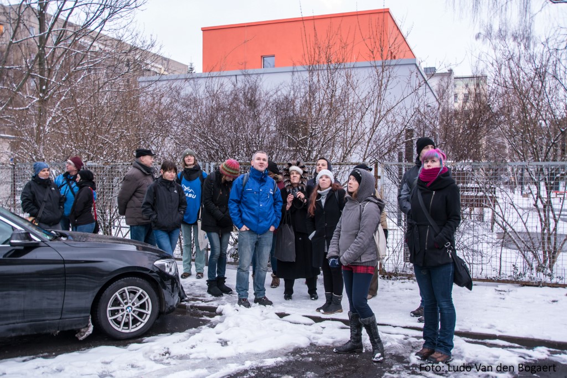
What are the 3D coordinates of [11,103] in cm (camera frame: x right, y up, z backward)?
(-896, 283, -1548)

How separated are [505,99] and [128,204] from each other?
24.2ft

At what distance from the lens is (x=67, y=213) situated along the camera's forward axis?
7.99 meters

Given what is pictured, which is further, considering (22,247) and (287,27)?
(287,27)

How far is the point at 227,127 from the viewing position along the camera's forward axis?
1006 centimetres

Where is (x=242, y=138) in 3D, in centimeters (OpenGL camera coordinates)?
(-86, 104, -973)

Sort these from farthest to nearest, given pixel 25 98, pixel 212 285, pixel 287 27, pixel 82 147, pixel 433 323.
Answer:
pixel 287 27, pixel 25 98, pixel 82 147, pixel 212 285, pixel 433 323

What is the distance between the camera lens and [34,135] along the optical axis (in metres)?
12.6

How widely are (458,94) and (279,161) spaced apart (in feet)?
43.1

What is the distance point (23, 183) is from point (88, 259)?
7798mm

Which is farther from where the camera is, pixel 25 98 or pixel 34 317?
pixel 25 98

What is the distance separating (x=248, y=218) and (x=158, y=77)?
12.4 m

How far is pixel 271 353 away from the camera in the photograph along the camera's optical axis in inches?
187

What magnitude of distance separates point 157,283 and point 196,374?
1508 millimetres

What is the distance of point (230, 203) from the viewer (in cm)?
626

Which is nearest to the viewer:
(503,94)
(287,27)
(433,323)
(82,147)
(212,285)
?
(433,323)

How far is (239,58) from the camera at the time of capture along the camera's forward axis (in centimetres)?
2591

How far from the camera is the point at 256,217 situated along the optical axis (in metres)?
6.21

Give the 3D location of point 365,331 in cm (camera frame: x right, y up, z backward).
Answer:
(95, -166, -546)

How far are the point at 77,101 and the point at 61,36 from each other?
5.44 metres

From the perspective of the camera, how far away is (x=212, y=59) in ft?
86.8

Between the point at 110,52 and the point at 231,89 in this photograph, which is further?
the point at 110,52

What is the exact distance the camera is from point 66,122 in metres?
12.0
